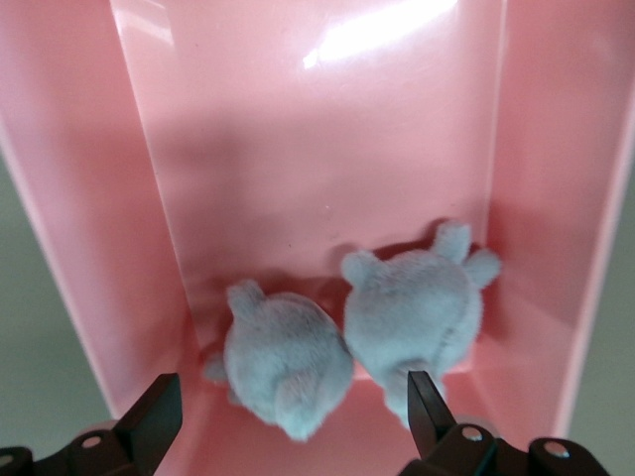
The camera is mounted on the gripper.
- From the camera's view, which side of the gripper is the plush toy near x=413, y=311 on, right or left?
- Right.
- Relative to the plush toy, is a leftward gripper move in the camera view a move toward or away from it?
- Away from.
